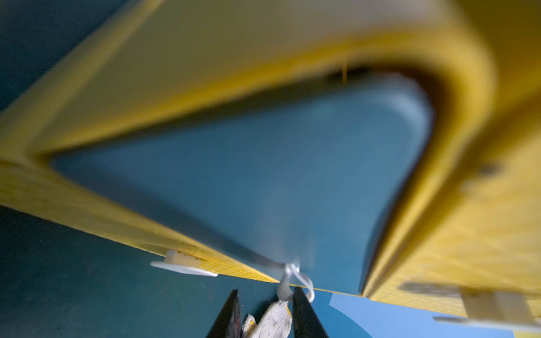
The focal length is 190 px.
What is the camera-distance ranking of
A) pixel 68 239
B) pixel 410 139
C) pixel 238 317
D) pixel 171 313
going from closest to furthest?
pixel 410 139, pixel 238 317, pixel 68 239, pixel 171 313

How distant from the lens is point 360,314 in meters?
0.566

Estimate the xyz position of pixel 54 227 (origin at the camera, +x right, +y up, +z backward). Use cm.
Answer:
(-11.3, -2.3, -9.9)

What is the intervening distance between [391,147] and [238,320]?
86 mm

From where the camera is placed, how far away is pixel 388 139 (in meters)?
0.039

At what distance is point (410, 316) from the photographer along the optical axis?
0.524m

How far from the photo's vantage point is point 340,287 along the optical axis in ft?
0.452

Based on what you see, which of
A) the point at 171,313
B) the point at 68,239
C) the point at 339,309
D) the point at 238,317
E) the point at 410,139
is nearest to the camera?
the point at 410,139

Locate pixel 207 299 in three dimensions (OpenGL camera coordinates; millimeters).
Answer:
(-62, -116, -195)

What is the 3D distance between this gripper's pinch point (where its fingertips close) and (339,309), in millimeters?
636

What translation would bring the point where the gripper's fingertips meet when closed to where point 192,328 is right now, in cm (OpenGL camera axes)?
(-7.0, -7.9, -8.1)

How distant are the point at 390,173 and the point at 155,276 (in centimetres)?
17.3

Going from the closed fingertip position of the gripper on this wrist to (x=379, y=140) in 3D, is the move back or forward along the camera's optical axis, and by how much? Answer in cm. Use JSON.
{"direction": "back", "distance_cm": 5.6}

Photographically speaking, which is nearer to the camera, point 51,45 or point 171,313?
point 51,45

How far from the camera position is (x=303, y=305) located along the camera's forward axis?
7.8cm

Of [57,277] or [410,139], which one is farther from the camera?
[57,277]

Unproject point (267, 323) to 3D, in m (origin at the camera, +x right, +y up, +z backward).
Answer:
(0.000, -0.210, -0.295)

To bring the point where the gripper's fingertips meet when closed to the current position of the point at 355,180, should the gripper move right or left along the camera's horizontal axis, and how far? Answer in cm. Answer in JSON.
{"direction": "right", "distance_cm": 2.1}

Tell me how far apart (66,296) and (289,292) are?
4.79 inches

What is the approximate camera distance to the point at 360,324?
55.9 cm

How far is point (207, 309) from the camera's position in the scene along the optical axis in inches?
7.66

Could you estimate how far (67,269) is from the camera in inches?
4.03

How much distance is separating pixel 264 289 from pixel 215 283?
0.133m

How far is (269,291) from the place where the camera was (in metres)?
0.327

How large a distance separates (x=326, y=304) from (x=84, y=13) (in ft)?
2.416

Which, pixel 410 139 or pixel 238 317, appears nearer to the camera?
pixel 410 139

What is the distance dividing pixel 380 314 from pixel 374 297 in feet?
1.856
